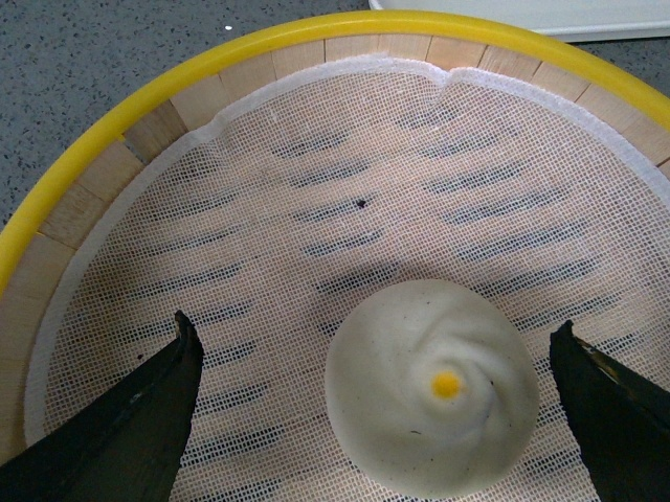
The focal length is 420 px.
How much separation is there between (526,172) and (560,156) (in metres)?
0.012

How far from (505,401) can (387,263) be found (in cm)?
5.8

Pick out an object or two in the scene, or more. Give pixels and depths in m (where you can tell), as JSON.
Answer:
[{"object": "white mesh liner", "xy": [345, 209]}, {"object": "bun", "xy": [431, 388], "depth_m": 0.094}]

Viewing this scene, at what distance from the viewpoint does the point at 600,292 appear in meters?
0.134

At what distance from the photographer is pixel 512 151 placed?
0.145m

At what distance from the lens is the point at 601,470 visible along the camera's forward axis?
0.082m

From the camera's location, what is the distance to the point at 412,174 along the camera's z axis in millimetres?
147

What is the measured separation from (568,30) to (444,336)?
0.178 m

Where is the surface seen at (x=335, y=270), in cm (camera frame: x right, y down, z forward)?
(0.0, 0.4, 13.9)

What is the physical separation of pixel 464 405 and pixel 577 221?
0.085m

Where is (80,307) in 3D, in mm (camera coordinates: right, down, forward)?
(-75, 15, 122)

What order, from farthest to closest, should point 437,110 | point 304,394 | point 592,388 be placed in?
1. point 437,110
2. point 304,394
3. point 592,388

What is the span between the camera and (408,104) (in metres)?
0.148

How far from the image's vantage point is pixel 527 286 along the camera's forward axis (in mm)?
136

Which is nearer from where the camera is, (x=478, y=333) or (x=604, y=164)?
(x=478, y=333)

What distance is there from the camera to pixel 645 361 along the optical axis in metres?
0.128

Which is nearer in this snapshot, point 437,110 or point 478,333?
point 478,333

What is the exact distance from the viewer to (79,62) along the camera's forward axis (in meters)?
0.204
